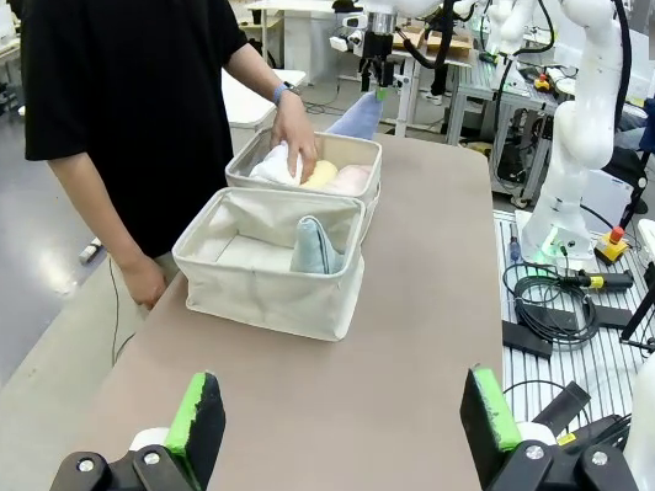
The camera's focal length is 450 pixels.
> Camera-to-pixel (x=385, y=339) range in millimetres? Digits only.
704
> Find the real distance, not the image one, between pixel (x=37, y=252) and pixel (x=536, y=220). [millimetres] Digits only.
2436
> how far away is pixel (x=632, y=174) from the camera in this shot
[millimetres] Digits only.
2096
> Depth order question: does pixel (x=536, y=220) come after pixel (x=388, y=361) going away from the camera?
Yes.
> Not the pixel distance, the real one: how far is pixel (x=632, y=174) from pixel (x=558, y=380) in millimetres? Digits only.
1923
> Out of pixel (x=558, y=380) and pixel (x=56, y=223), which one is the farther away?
pixel (x=56, y=223)
